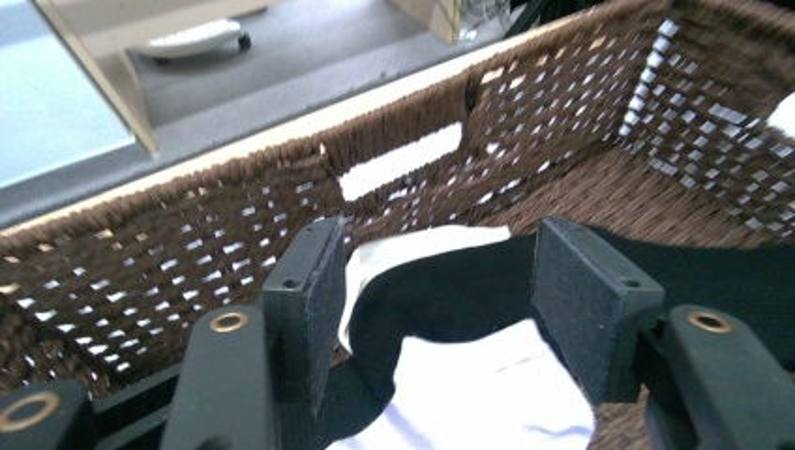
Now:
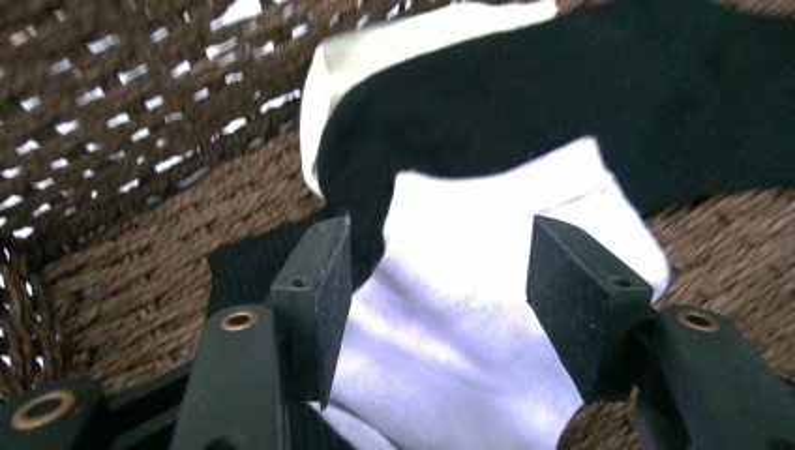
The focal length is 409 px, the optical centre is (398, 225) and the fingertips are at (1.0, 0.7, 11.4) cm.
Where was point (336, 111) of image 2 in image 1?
[364, 291]
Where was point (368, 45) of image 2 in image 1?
[387, 248]
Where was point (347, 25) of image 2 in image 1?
[375, 236]
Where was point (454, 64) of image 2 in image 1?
[444, 265]
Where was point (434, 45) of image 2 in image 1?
[431, 252]
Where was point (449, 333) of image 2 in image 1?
out of view
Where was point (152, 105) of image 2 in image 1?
[218, 293]
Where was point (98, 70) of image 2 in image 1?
[189, 263]
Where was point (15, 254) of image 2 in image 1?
[101, 375]
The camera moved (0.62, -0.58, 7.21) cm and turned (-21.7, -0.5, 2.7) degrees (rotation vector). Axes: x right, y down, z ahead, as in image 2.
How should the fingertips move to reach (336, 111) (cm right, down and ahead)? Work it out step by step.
In image 1: (364, 291)
Lens distortion: small
Without the rotation = (364, 291) rotated by (21.7, 0.5, -2.7) degrees = (367, 136)
Parallax in x = 367 - 336 = 31 px
Pixels from centre = 367 - 398 = -31 px
Depth = (focal length * move right - pixels from centre * move ahead) / parallax = (409 * 0.62 - (-31) * 7.21) / 31 = (253.58 - (-223.51)) / 31 = 477.09 / 31 = 15.4 cm
Right of the camera = (x - centre x) * depth / focal length = (336 - 398) * 15.4 / 409 = -2.3 cm
Down from the camera = (y - centre y) * depth / focal length = (111 - 225) * 15.4 / 409 = -4.3 cm
From the fingertips = (right, down, depth) - fingertips = (-2.3, -4.3, 15.4) - (1.0, 0.7, 11.4) = (-3.3, -5.0, 4.0) cm
Between the fingers? no
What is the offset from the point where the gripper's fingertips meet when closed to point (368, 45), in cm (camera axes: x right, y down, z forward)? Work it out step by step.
In image 1: (387, 248)
Lens distortion: small
Without the rotation = (387, 248) rotated by (21.7, 0.5, -2.7) degrees = (387, 89)
Parallax in y = 89 - 45 = 44 px
Pixels from centre = 89 - 225 = -136 px
Depth = (focal length * move down - pixels from centre * move ahead) / parallax = (409 * (-0.58) - (-136) * 7.21) / 44 = (-237.22 - (-980.56)) / 44 = 743.34 / 44 = 16.9 cm
Right of the camera = (x - centre x) * depth / focal length = (368 - 398) * 16.9 / 409 = -1.2 cm
Down from the camera = (y - centre y) * depth / focal length = (45 - 225) * 16.9 / 409 = -7.4 cm
From the fingertips = (right, down, depth) - fingertips = (-1.2, -7.4, 16.9) - (1.0, 0.7, 11.4) = (-2.2, -8.1, 5.5) cm
Between the fingers? no
